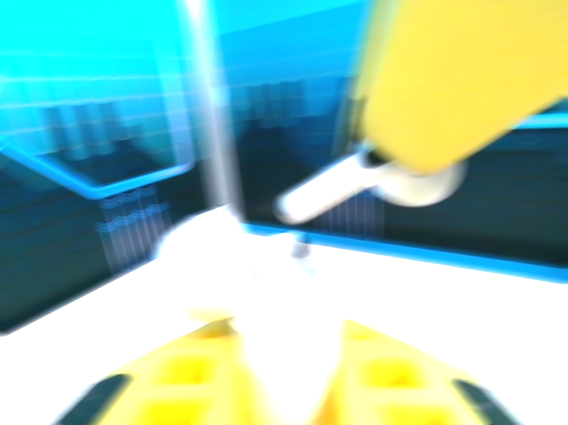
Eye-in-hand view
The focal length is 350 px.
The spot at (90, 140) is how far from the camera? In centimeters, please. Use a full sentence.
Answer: The picture puts the spot at (90, 140) at a depth of 58 cm.
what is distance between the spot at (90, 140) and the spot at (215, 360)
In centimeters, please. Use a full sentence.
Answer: The Euclidean distance from the spot at (90, 140) to the spot at (215, 360) measures 61 cm.
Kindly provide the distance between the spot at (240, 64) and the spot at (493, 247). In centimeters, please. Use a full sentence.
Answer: The segment joining the spot at (240, 64) and the spot at (493, 247) has a length of 58 cm.
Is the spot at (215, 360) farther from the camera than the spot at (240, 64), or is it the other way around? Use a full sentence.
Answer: Checking the spot at (215, 360) against the spot at (240, 64), the farther from the camera turns out to be the spot at (240, 64).
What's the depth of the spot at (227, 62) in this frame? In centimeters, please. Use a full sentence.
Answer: The spot at (227, 62) sits 72 cm from the camera.
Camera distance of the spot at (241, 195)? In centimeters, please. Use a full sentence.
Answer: The spot at (241, 195) has a depth from the camera of 82 cm.
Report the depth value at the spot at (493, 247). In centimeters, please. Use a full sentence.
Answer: The depth of the spot at (493, 247) is 55 cm.
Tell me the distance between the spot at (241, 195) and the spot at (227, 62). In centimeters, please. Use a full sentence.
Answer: Measured point to point, the spot at (241, 195) and the spot at (227, 62) are 29 cm apart.
